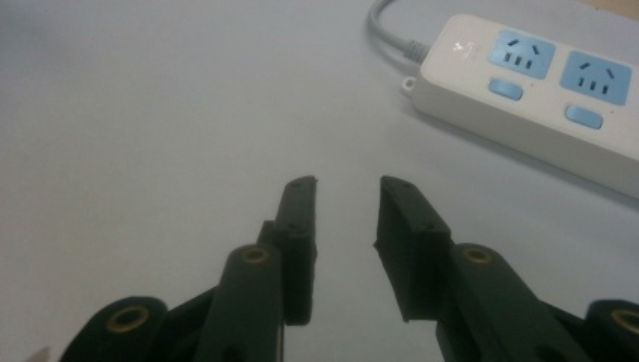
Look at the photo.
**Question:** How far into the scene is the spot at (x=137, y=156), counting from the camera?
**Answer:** 209 mm

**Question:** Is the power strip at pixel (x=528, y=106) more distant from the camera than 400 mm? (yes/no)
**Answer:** no

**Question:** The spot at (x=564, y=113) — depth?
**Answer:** 178 mm

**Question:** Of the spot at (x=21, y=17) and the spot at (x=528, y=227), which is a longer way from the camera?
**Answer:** the spot at (x=21, y=17)

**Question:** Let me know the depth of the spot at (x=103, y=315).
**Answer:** 58 mm

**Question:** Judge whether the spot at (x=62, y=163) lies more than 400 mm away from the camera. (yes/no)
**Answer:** no

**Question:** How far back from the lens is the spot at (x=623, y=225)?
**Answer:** 180 mm

